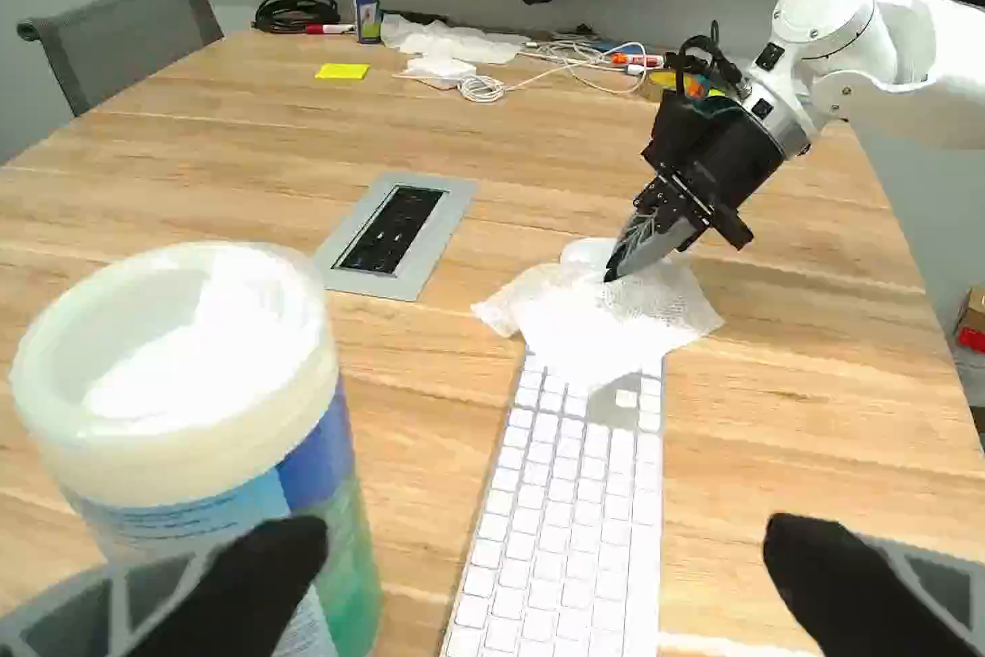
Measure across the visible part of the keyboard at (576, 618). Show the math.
Actual size ~ 11.5 cm
Opposite edges: (451, 609), (657, 624)
Size in the image = sqrt((657 - 451)**2 + (624 - 609)**2) = 207 px
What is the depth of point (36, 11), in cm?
142.0
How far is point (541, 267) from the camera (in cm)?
62.5
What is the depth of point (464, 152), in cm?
83.5
